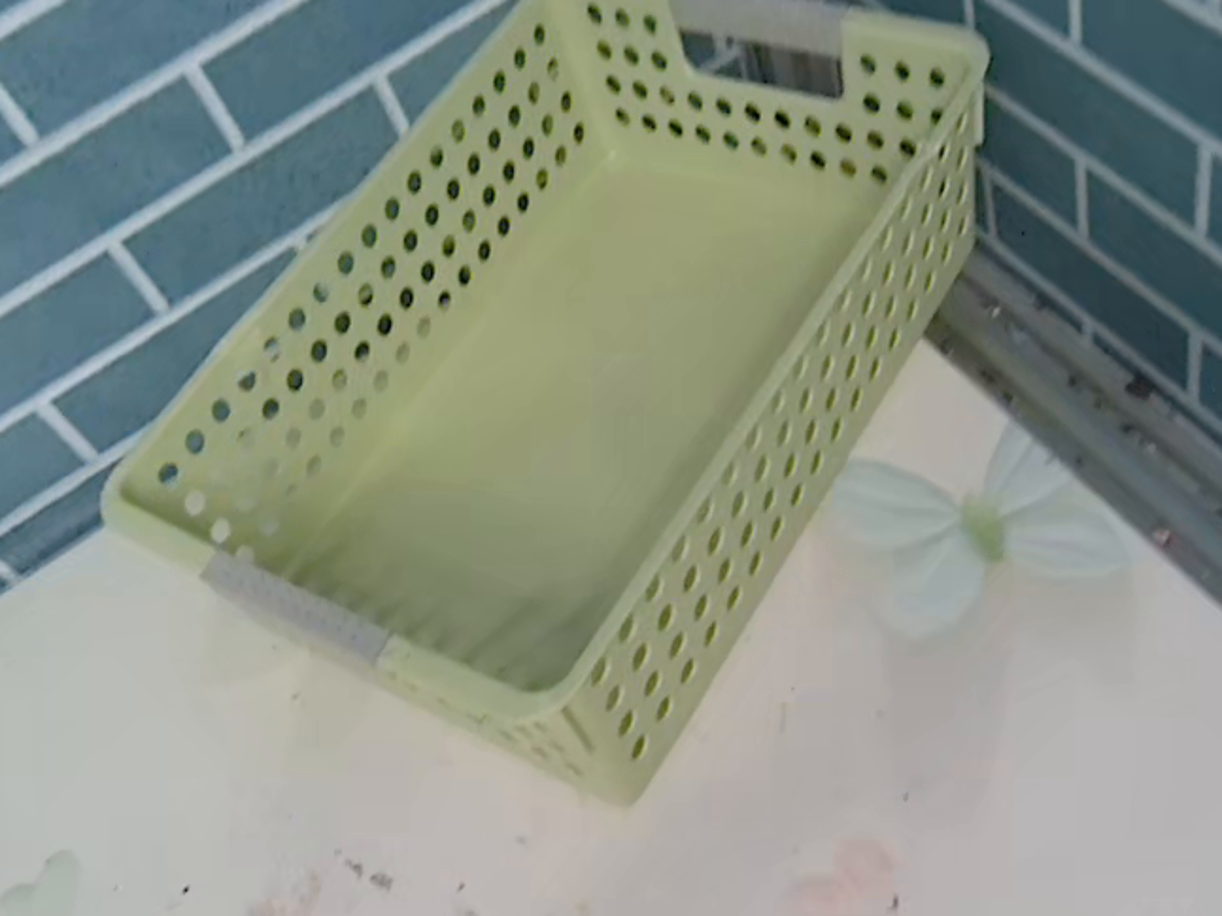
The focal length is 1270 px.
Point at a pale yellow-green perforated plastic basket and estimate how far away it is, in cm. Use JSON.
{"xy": [492, 459], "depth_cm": 53.0}
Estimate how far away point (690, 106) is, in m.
0.56
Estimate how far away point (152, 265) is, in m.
0.54
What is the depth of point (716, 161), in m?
0.58
